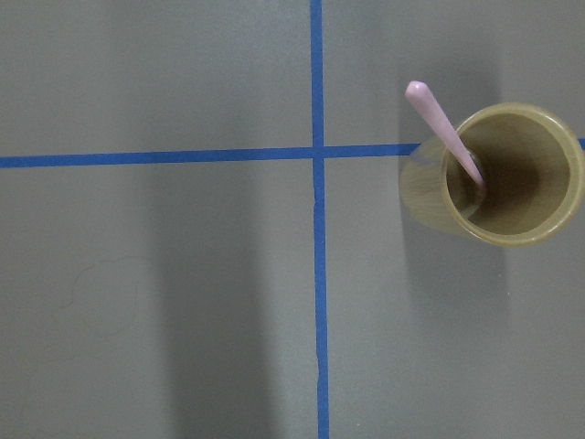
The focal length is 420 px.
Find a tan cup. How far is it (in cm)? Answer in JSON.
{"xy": [528, 157], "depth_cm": 27.9}
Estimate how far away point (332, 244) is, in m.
0.37
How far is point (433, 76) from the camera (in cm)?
36.1
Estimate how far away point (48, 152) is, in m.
0.38
